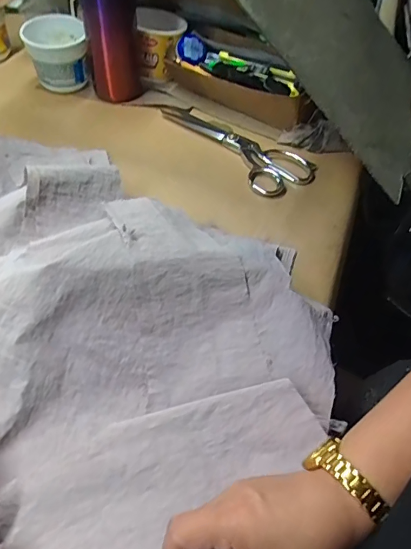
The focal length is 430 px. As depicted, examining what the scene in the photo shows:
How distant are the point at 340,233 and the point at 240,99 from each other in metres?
0.256

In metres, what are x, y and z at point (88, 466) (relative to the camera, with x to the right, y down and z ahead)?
(-0.083, 0.137, 0.307)

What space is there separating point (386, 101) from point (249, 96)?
0.203 metres

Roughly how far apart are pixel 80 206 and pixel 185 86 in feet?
1.104

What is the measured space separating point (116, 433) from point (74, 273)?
0.123 metres

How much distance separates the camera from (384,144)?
576 millimetres

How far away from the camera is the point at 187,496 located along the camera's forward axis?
0.306m

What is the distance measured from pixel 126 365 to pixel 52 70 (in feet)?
1.601

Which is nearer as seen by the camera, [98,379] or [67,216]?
[98,379]

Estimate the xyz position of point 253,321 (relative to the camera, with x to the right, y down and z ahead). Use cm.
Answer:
(4.2, 4.1, 37.5)

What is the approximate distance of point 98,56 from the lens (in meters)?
0.608

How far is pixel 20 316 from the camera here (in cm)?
32.0

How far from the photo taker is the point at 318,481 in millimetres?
263

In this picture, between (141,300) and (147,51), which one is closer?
(141,300)

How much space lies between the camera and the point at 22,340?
1.044 ft

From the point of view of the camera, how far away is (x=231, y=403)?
0.335 meters

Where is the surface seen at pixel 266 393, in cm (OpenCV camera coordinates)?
(4.8, 9.3, 33.7)

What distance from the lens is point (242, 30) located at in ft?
2.006

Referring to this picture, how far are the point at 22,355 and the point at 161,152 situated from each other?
36.9 centimetres

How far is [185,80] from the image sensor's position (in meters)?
0.654

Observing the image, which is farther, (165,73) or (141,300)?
(165,73)

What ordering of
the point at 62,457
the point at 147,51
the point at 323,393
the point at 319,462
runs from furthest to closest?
the point at 147,51 > the point at 323,393 > the point at 62,457 > the point at 319,462

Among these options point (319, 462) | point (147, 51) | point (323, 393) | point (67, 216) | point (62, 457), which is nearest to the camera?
point (319, 462)
